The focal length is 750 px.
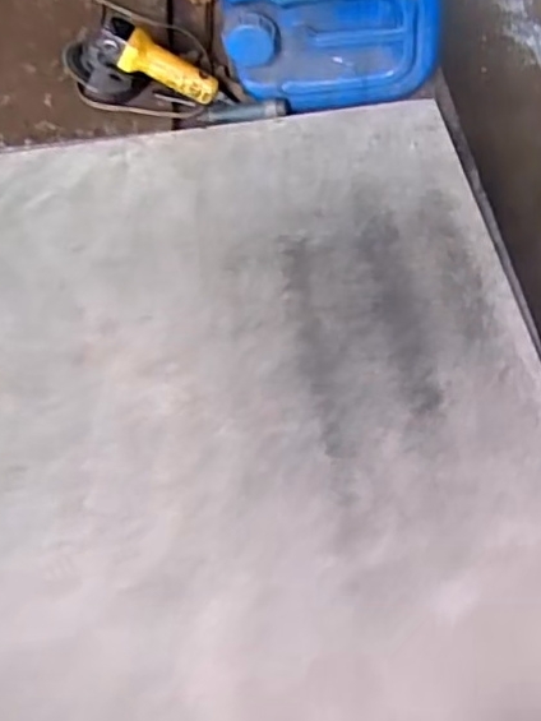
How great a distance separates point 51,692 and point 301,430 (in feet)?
0.96

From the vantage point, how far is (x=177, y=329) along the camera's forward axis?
0.84 m

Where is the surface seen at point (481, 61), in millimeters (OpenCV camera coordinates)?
(542, -771, 1810)

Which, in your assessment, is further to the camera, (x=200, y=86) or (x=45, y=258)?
(x=200, y=86)

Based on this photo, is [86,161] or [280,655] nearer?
[280,655]

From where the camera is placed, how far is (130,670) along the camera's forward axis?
2.115 feet

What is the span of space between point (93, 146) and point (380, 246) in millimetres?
425

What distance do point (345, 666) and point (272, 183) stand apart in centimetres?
58.4

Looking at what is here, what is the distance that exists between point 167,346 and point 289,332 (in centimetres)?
12.9

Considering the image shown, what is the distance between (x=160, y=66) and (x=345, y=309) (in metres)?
0.46

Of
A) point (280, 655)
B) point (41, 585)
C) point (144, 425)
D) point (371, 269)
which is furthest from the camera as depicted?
point (371, 269)

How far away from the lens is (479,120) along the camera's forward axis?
173.8cm

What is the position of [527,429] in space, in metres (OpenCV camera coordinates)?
(0.254, 0.068, 0.712)

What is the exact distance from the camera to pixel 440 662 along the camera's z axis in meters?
0.61

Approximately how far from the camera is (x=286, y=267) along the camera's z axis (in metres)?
0.87

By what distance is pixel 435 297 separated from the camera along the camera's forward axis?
2.706ft

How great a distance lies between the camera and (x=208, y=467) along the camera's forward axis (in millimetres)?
743

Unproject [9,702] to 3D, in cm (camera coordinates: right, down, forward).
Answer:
(-19.6, 26.3, 65.1)

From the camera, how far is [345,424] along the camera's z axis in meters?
0.75

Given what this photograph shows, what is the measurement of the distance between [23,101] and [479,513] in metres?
0.84

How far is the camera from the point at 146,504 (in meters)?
0.73

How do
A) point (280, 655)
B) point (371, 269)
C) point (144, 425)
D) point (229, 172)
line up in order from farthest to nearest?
point (229, 172) > point (371, 269) > point (144, 425) > point (280, 655)

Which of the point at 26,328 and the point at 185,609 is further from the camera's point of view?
the point at 26,328
